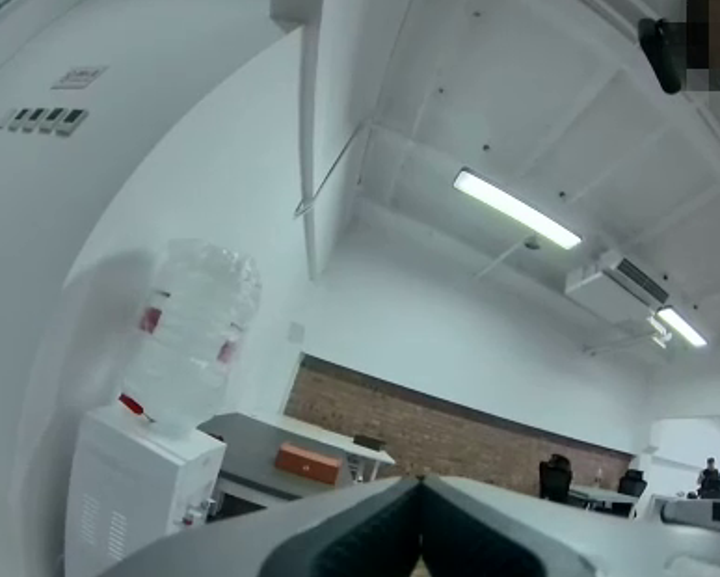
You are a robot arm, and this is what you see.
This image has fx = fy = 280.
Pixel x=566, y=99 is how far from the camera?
About 154 centimeters from the camera.

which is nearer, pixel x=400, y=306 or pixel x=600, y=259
Going with pixel x=600, y=259.

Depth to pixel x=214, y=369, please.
Estimated at 61 centimeters.

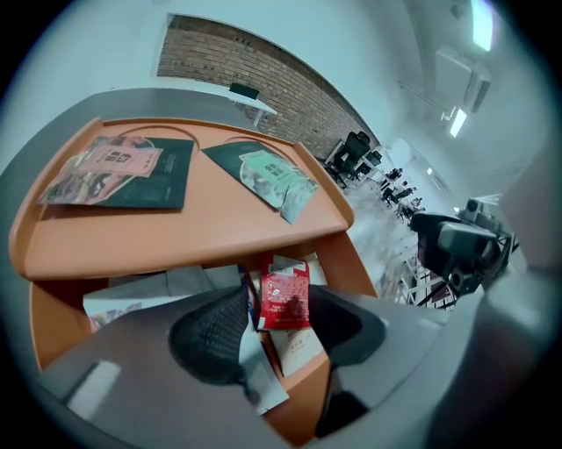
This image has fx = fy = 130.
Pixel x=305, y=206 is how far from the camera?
About 10 centimeters from the camera.

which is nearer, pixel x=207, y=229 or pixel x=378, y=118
Going with pixel x=207, y=229.

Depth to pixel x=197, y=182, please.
Estimated at 7 centimeters.

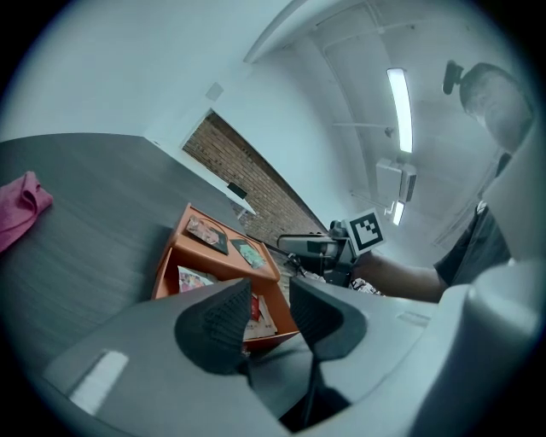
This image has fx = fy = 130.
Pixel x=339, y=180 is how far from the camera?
About 286 centimeters from the camera.

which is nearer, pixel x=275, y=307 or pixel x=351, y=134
Going with pixel x=275, y=307.

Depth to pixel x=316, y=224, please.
Estimated at 342 centimeters.

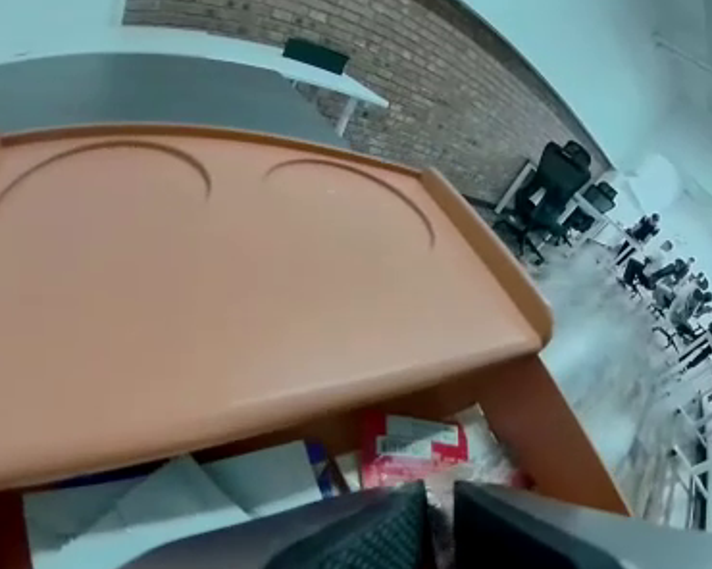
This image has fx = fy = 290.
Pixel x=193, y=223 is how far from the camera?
About 9 centimeters from the camera.

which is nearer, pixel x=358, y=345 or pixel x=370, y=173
Going with pixel x=358, y=345.

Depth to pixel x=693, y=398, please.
Estimated at 175 centimeters.

